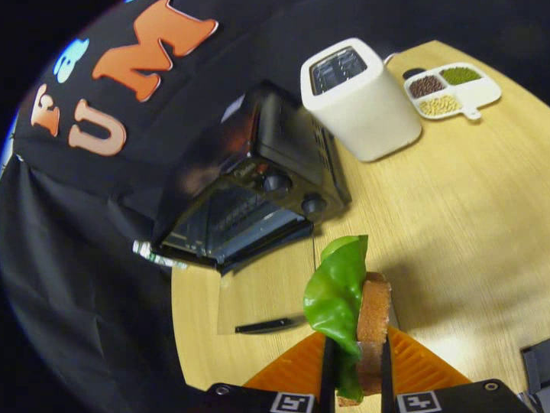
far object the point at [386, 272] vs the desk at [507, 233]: the point at [386, 272]
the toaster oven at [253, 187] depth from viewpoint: 309 millimetres
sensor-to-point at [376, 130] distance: 302 millimetres
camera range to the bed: no bed in this image
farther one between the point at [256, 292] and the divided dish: the point at [256, 292]
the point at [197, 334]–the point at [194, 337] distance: 30 millimetres
